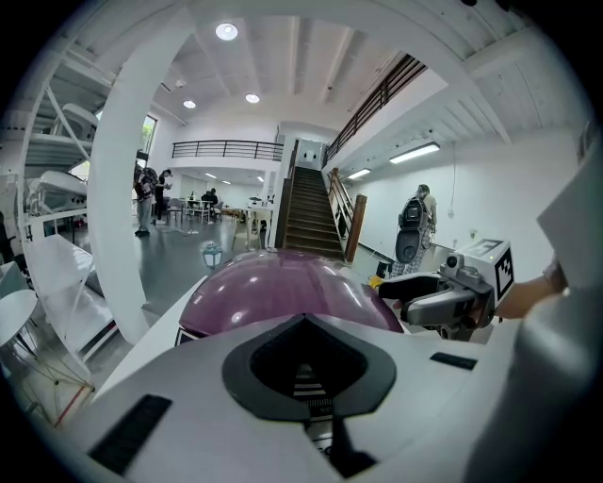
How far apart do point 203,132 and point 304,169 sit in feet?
16.698

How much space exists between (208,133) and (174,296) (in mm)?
7348

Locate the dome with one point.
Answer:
[283, 288]

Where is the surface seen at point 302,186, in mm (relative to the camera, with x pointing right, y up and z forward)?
(83, 1936, 4606)

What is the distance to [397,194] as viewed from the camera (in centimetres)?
305.5

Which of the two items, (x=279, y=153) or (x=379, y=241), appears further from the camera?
(x=279, y=153)

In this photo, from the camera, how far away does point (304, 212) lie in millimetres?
3644

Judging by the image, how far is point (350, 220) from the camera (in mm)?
2864

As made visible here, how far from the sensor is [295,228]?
3119 mm

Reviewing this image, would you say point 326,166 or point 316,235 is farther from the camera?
point 326,166

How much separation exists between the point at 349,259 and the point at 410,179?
2.353 metres

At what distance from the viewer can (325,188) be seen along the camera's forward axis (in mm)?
4805

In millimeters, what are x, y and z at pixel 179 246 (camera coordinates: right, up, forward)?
(-2221, -55, 2161)

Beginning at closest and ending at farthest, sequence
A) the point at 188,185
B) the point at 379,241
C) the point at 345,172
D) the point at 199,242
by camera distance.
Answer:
the point at 199,242 < the point at 379,241 < the point at 345,172 < the point at 188,185

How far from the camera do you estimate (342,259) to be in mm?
2794

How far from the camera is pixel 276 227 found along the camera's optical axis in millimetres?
2433

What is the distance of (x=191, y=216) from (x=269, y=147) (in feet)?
13.998

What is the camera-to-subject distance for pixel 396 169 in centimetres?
305.2
